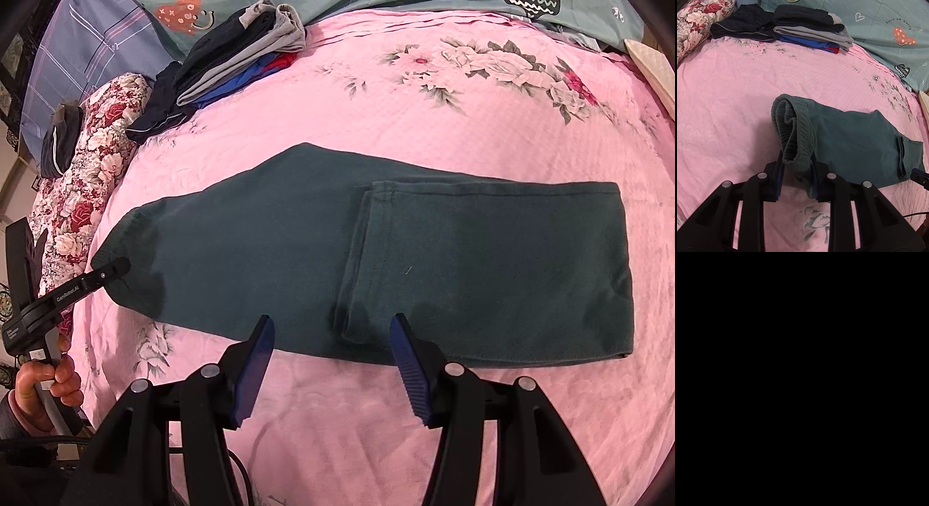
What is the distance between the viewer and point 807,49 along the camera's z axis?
12.45 inches

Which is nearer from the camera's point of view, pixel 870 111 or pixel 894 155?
pixel 894 155

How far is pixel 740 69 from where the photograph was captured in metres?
0.208

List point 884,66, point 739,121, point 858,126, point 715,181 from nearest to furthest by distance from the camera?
1. point 715,181
2. point 739,121
3. point 858,126
4. point 884,66

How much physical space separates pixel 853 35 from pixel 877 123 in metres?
0.427

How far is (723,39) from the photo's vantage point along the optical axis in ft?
0.788

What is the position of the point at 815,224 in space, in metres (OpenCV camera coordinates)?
(0.020, 0.133, 0.119)

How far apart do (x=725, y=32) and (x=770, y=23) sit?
6.03 inches

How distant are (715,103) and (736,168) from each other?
116 millimetres

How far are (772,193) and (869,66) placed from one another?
0.541m

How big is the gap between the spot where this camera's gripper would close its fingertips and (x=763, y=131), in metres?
0.066

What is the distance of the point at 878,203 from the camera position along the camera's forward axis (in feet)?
0.164

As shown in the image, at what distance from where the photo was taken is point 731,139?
0.145 meters

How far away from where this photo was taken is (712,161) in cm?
12.2

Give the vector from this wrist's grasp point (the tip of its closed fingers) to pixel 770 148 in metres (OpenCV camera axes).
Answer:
(-0.036, -0.001, 0.028)

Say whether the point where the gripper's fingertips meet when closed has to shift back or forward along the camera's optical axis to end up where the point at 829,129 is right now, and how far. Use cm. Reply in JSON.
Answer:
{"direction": "forward", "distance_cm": 5.2}

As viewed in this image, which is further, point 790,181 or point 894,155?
point 894,155

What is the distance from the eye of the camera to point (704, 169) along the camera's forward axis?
111mm

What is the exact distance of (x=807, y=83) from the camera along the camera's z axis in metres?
0.242

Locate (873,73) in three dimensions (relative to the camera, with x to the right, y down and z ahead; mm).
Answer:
(297, -214, 394)

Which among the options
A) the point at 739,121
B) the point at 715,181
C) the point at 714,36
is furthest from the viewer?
the point at 714,36

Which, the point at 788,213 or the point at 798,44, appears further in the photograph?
the point at 798,44

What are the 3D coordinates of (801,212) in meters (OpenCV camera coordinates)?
(0.000, 0.113, 0.125)

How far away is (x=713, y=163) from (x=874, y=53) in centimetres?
72.2

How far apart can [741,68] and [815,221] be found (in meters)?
0.306

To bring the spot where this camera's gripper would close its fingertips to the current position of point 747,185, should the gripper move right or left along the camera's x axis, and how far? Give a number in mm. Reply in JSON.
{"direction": "left", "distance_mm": 28}

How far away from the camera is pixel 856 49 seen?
1.359 feet
